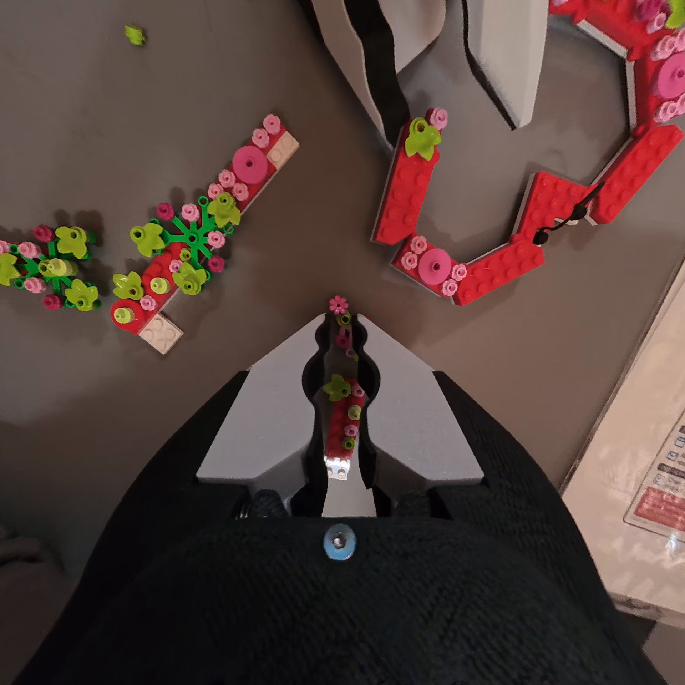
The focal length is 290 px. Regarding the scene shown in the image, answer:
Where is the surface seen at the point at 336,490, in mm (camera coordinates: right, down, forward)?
(-4, 93, 181)

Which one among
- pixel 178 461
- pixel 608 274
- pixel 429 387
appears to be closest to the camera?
pixel 178 461

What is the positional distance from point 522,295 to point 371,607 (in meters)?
0.164

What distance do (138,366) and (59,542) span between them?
0.434 ft

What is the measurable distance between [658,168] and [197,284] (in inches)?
9.43

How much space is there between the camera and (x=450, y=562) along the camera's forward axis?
0.047 m

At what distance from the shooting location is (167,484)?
63mm

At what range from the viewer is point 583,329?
164 mm

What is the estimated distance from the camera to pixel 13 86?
13.3 cm

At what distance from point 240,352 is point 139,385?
6.1cm

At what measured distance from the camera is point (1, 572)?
166mm

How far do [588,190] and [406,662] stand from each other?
191 millimetres

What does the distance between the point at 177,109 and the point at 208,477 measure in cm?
16.7

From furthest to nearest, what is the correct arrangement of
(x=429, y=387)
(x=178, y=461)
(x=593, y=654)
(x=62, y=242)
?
(x=62, y=242) → (x=429, y=387) → (x=178, y=461) → (x=593, y=654)

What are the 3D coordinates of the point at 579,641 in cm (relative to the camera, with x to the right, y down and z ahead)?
(3.3, 4.1, 4.0)

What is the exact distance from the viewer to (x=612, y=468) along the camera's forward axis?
0.180 m

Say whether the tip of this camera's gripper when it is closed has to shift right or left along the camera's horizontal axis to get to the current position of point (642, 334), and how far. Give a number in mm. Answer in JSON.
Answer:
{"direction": "right", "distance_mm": 172}

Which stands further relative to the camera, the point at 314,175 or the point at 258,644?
the point at 314,175

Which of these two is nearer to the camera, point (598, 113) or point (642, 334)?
point (598, 113)

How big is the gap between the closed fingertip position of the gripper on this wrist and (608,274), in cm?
14.9

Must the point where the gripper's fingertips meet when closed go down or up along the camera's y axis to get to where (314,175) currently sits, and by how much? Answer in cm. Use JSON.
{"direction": "up", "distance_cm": 7.1}

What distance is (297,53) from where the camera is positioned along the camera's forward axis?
0.134 m

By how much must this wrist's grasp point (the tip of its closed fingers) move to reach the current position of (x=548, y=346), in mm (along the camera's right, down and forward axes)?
(119, 16, 12)

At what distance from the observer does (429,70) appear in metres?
0.137

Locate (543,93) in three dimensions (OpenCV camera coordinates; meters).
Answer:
(0.098, -0.121, 0.140)

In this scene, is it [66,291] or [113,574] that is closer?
[113,574]

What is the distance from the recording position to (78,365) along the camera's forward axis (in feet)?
0.527
